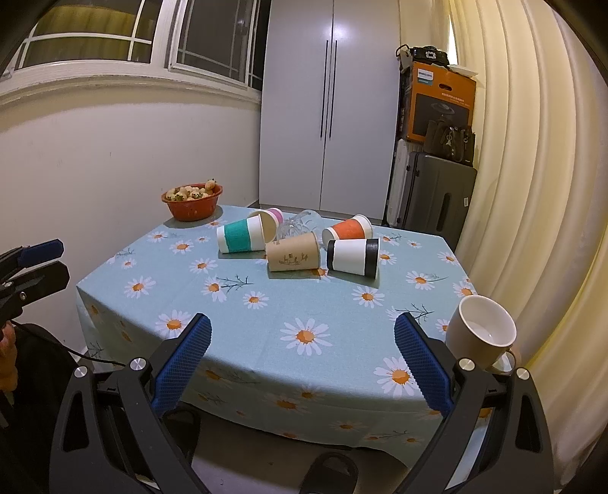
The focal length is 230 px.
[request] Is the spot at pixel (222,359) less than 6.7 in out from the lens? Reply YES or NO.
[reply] NO
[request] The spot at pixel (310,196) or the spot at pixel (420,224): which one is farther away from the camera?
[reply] spot at pixel (310,196)
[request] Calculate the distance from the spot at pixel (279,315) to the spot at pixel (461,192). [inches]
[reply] 48.0
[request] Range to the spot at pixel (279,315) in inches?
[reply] 12.7
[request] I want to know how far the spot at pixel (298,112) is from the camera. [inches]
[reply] 58.4
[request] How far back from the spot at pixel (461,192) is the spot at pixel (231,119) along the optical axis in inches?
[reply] 8.4
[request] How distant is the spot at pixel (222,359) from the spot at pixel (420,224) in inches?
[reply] 49.0
